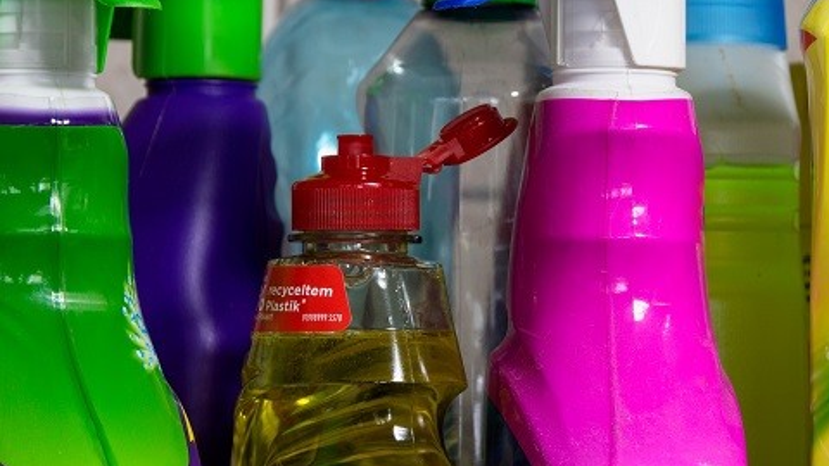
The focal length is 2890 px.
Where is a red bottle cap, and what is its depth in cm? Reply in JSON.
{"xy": [387, 176], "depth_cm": 83.5}
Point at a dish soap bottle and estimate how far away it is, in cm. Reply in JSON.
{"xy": [474, 188], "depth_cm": 90.0}
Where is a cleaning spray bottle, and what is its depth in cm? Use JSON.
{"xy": [603, 194], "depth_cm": 81.8}
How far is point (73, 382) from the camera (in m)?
0.811
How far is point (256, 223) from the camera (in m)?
0.909
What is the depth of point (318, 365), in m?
0.822
